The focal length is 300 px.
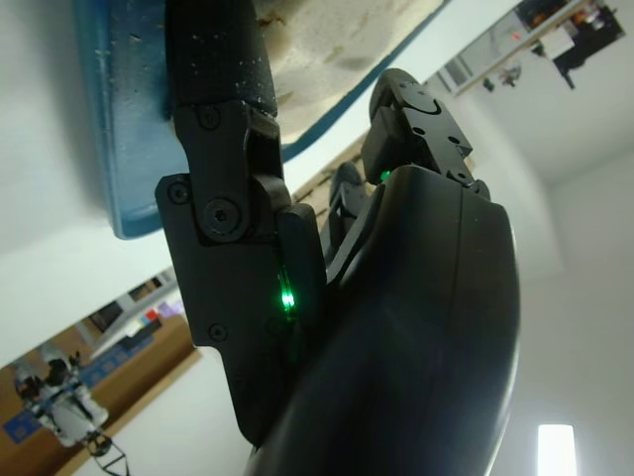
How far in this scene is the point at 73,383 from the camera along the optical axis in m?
2.04

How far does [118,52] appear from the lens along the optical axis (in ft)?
0.24

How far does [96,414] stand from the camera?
2119mm

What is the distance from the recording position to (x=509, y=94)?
3.20 m

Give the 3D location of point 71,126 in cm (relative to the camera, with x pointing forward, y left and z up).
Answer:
(9.0, 7.1, 3.2)

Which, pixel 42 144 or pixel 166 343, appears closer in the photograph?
pixel 42 144

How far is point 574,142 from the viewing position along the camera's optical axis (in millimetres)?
3289

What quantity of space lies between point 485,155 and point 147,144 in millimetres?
3957

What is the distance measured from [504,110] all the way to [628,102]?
1.15m

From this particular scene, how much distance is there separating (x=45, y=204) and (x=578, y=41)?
13.357 ft

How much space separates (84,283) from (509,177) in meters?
3.94

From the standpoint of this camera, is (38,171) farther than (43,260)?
No

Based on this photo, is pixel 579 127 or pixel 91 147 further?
pixel 579 127

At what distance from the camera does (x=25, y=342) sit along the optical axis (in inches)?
12.04

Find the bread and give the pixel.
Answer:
(327, 39)

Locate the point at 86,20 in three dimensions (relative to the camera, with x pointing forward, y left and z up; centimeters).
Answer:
(6.2, 4.7, 4.5)

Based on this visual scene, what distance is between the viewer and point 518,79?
3102 millimetres

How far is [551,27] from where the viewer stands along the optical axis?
2.52m
